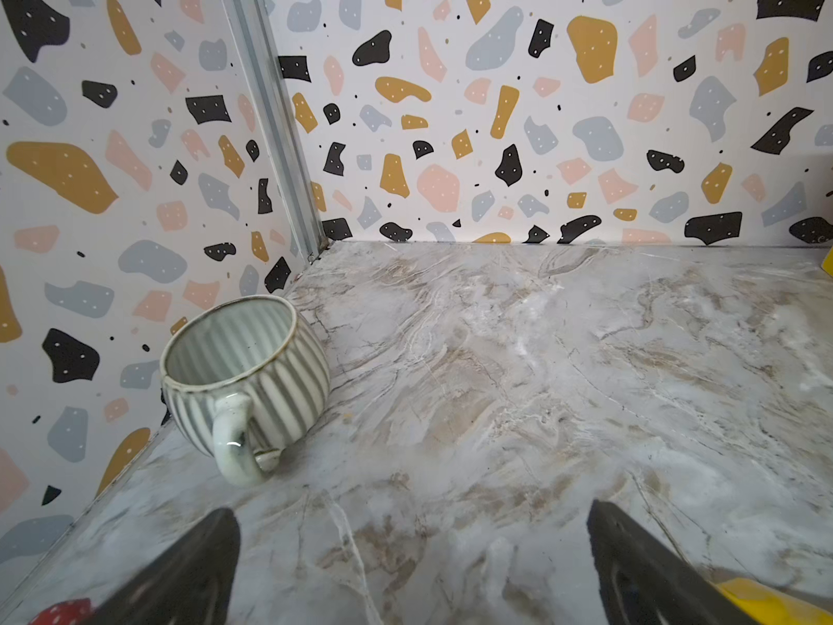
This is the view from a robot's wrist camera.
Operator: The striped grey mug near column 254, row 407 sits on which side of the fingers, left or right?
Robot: In this image, the striped grey mug near column 254, row 407 sits on the gripper's left.
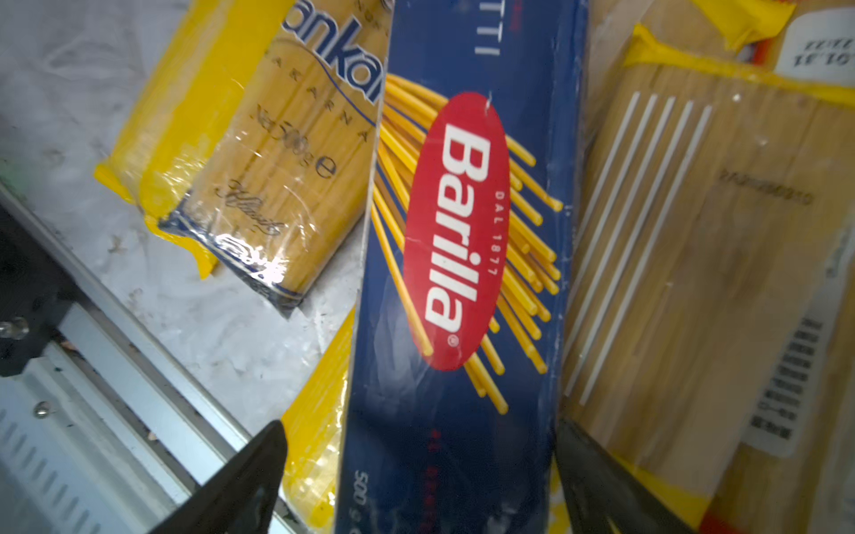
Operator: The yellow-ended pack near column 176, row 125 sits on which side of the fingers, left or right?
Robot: In this image, the yellow-ended pack near column 176, row 125 sits on the gripper's left.
